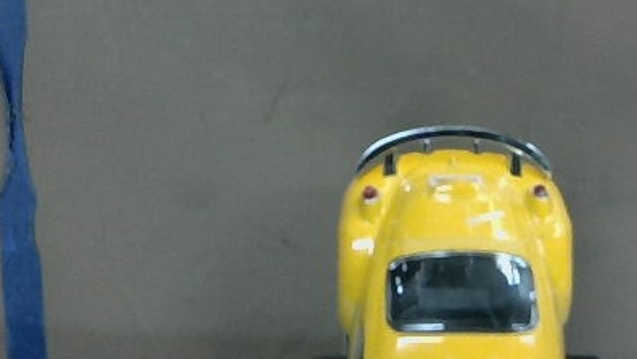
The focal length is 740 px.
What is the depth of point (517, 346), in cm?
13.1
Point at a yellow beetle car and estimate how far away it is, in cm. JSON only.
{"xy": [454, 227], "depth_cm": 13.9}
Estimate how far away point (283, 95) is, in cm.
18.4
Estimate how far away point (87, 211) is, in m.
0.19
